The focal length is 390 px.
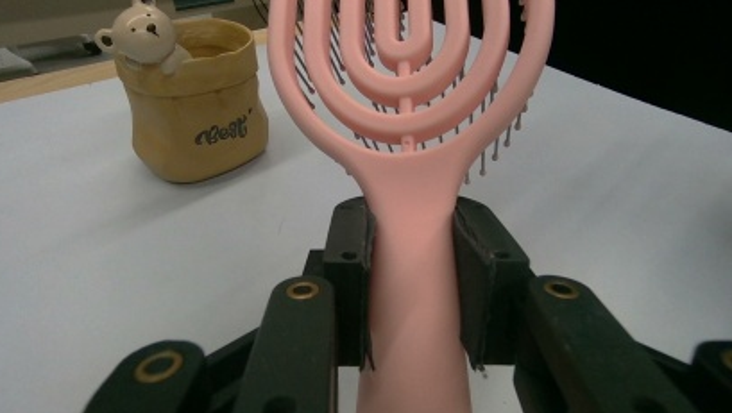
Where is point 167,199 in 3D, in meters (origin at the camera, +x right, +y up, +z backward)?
(-0.121, 0.004, -0.237)

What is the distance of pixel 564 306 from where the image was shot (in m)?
0.064

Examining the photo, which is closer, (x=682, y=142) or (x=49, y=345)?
(x=49, y=345)

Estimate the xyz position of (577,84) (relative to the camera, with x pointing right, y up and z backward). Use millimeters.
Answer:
(215, 124, -392)

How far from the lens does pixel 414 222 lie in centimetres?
9.3

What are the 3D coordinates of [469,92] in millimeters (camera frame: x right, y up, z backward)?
(25, 27, -92)

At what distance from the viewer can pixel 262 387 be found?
0.164ft

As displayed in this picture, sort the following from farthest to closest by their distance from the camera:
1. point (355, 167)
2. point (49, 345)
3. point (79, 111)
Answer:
point (79, 111), point (49, 345), point (355, 167)

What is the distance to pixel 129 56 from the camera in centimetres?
18.7

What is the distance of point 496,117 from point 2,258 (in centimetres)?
24.6

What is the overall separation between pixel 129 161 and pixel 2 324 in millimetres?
121

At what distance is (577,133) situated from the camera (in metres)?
0.323

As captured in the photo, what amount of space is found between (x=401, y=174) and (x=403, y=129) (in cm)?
1.1

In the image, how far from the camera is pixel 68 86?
14.16 inches

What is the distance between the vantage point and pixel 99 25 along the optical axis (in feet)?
3.911

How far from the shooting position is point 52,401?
0.492ft

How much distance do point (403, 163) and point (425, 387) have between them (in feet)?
0.168

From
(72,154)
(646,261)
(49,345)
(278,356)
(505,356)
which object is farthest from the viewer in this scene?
(72,154)

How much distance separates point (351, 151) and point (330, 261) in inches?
1.36

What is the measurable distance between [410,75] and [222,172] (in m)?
0.185

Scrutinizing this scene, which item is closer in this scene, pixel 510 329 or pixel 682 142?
pixel 510 329

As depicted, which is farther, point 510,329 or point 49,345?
point 49,345

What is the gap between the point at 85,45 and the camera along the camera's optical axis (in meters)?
1.740
